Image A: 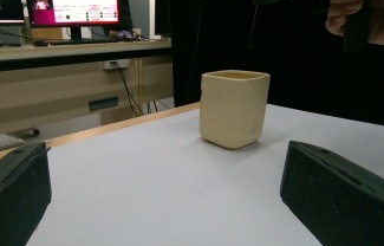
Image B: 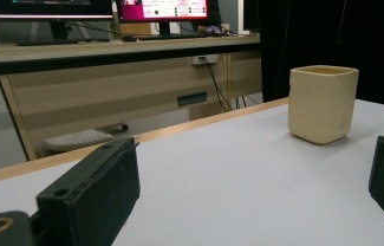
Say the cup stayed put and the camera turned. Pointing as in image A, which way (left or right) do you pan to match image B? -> left
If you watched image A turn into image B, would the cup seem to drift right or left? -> right
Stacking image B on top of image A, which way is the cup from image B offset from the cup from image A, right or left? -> right
